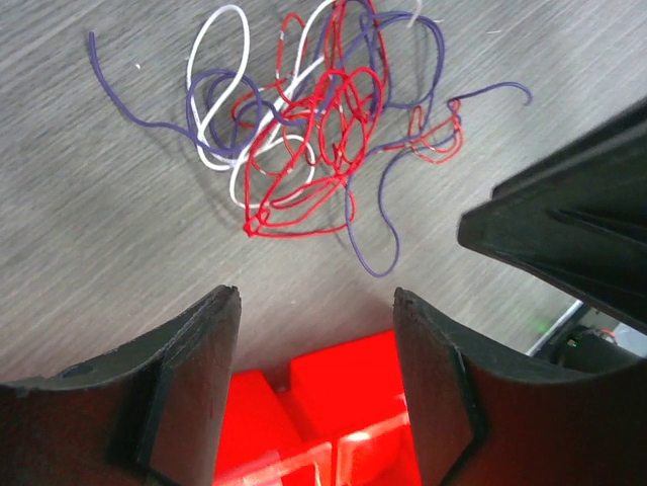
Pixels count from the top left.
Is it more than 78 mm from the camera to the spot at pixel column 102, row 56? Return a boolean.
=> true
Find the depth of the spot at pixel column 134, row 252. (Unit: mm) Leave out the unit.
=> 189
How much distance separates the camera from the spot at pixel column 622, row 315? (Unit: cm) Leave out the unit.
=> 11.9
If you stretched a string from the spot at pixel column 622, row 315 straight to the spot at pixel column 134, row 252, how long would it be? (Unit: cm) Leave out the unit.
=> 19.5
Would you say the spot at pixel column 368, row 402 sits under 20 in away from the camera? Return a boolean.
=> true
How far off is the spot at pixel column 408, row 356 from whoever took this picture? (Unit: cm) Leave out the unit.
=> 12.2
